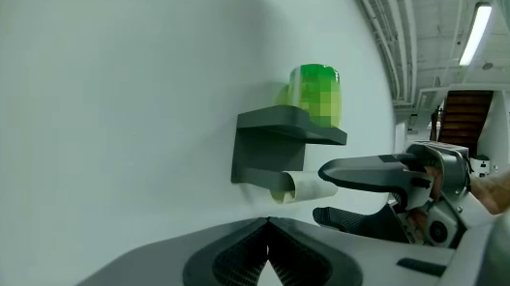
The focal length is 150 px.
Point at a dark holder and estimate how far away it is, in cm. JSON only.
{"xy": [272, 136], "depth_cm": 24.3}
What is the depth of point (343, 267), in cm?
4.4
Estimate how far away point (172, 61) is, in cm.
14.1
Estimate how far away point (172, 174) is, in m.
0.151
